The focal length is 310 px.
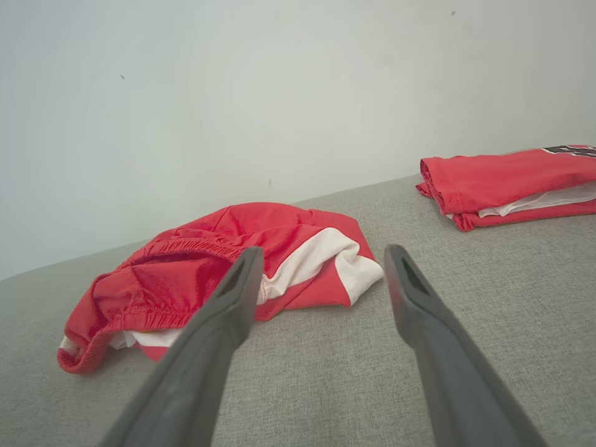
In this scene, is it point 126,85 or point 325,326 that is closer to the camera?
point 325,326

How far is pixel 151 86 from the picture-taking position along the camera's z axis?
581 mm

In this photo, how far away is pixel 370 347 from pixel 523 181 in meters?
0.215

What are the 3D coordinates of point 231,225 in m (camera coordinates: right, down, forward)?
(-0.066, 0.002, 0.316)

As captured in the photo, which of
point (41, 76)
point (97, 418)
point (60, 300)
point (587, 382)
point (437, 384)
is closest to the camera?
point (437, 384)

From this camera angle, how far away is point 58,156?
2.133 ft

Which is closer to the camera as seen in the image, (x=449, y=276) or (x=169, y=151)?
(x=449, y=276)

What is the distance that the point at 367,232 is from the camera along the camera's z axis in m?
0.314

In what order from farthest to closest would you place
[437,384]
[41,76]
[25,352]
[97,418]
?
1. [41,76]
2. [25,352]
3. [97,418]
4. [437,384]

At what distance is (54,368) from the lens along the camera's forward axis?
274mm

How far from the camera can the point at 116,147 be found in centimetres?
63.2

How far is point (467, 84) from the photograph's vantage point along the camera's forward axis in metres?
0.524

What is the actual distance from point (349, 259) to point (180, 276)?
0.132 metres

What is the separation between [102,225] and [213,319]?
0.747m

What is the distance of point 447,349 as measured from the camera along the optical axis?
0.213 ft

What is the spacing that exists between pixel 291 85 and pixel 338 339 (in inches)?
18.90

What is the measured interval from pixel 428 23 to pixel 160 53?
45.3 centimetres

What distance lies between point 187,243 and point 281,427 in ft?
0.527

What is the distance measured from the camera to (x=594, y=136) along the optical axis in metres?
0.527

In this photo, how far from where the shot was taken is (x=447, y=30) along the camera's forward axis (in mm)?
495

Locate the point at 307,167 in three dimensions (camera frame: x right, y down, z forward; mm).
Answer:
(20, -112, 616)

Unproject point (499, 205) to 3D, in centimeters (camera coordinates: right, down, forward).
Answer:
(18.4, -1.8, 25.6)

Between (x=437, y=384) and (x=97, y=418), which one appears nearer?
(x=437, y=384)
